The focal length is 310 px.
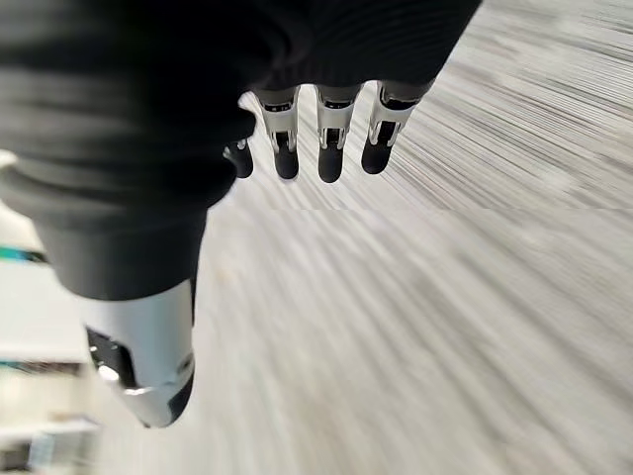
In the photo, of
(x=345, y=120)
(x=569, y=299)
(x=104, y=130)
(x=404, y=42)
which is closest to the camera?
(x=104, y=130)

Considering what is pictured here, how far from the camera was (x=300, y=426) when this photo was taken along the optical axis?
0.868m

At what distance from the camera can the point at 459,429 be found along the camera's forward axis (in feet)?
1.864

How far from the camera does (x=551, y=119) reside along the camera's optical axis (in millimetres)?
588

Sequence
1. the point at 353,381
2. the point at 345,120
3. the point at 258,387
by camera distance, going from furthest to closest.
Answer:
the point at 258,387 > the point at 353,381 > the point at 345,120

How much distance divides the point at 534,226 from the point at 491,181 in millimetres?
123

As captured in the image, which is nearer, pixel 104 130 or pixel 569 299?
pixel 104 130

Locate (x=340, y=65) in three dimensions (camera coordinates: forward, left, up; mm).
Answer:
(76, -9, 45)

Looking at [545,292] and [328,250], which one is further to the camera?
[328,250]

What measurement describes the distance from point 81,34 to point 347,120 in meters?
0.118

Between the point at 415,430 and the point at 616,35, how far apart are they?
0.828 meters

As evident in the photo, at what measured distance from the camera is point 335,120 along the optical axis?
135 millimetres

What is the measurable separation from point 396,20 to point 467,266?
0.645 metres

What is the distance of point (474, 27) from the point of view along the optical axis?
0.754m

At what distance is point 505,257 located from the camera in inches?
22.82

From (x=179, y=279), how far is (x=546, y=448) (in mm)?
644

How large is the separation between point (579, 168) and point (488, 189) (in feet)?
0.462

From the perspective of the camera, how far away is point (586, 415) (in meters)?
0.448

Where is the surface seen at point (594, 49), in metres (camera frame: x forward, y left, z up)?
(0.565, -0.545, 0.375)

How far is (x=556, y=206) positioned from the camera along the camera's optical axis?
544 millimetres

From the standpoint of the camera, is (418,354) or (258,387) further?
(258,387)

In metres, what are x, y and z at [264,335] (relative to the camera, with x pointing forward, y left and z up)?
(1.098, 0.131, -0.297)

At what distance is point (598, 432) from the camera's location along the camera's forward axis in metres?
0.431
